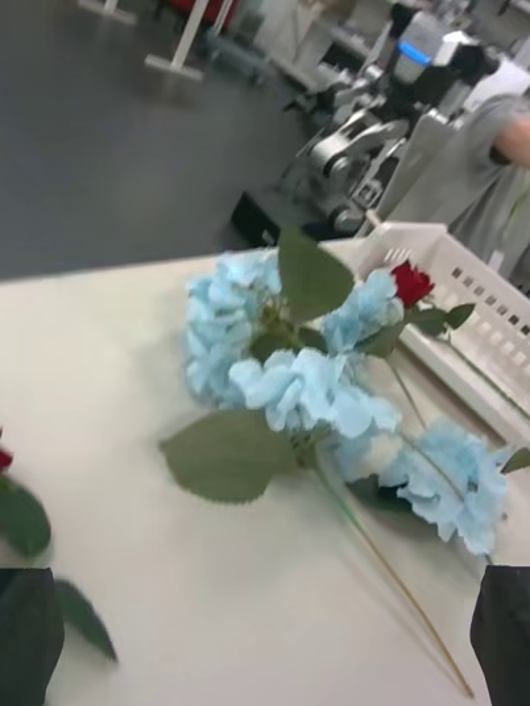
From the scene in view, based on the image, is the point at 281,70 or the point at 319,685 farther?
the point at 281,70

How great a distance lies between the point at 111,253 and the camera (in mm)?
1931

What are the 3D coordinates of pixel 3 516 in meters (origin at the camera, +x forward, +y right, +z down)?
(0.296, -0.147, 0.092)

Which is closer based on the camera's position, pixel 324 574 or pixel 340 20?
pixel 324 574

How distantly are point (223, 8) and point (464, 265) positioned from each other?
5.20 metres

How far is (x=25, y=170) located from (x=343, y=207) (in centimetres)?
139.2

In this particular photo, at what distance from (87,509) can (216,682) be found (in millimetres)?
130

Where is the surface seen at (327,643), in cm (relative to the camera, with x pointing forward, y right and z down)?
(35.6, 4.2, 19.6)

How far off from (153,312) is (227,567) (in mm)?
261

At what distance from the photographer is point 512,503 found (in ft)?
1.92

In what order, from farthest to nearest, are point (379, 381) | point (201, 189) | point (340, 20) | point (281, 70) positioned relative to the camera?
point (281, 70), point (340, 20), point (201, 189), point (379, 381)

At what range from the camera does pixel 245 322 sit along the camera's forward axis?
468 millimetres

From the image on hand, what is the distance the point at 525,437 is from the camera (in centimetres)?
63.7

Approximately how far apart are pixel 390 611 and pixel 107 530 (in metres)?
0.22

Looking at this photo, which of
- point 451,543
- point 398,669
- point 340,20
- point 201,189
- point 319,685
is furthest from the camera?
point 340,20

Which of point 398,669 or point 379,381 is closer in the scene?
point 398,669

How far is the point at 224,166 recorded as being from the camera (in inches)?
122.70

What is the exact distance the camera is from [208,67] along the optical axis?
477.2 cm

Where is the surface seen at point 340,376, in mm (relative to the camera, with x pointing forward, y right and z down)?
(418, 61, 18)

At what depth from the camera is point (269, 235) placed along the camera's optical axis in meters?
2.40

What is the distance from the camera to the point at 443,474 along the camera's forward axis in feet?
1.47

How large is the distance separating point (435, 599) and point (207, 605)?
0.668ft

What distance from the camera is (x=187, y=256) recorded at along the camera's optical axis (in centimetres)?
217.0
